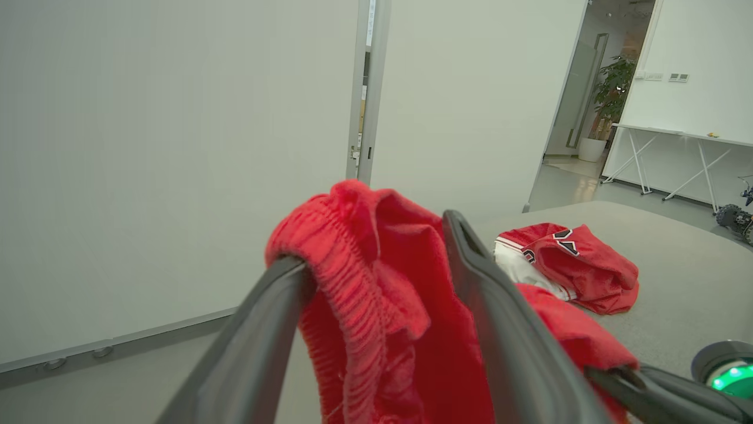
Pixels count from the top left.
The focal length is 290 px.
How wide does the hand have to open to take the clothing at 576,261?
Probably around 0.09 m.

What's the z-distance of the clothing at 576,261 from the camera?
The depth is 0.43 m.

